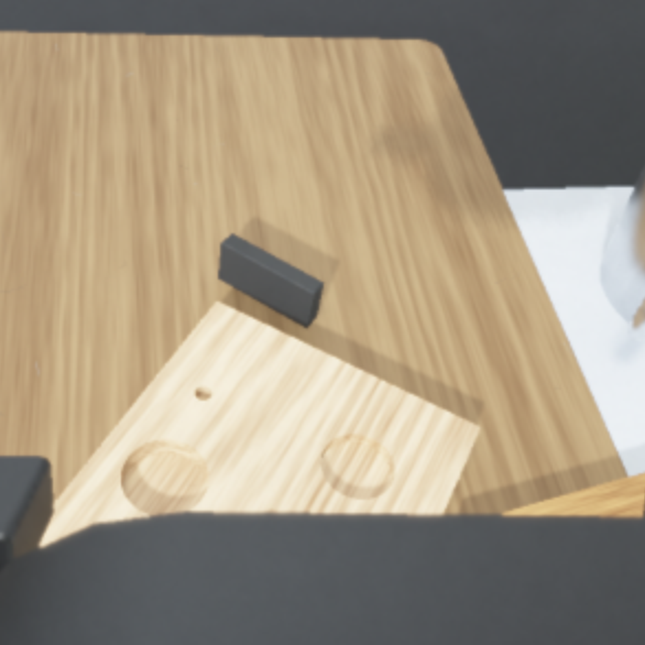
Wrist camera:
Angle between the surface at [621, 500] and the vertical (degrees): 90
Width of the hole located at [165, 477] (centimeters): 4
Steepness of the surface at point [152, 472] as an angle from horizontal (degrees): 0
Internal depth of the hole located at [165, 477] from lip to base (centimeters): 1
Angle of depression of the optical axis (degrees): 49
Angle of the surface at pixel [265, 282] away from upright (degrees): 1
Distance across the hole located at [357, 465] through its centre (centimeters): 3
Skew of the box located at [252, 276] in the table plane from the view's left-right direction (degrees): 31
